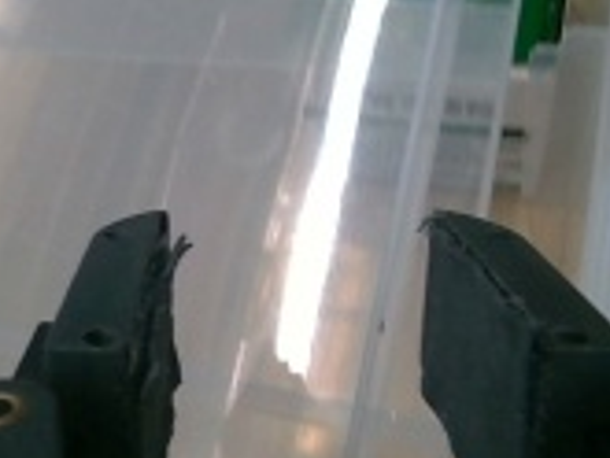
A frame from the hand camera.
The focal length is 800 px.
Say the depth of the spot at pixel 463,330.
109 mm, roughly.

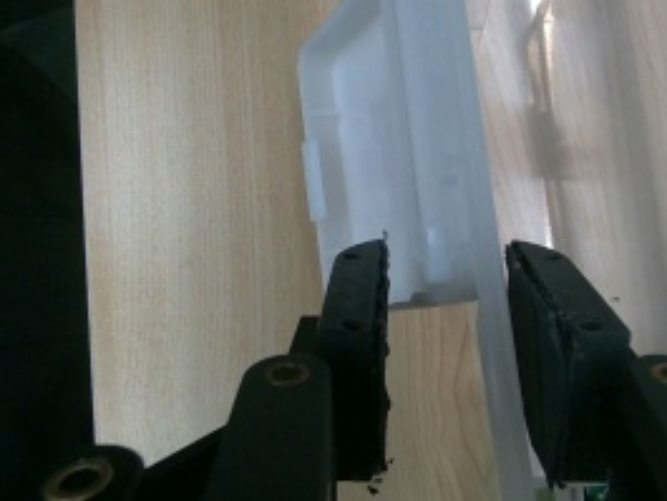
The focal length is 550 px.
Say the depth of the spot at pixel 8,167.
256 mm, roughly.

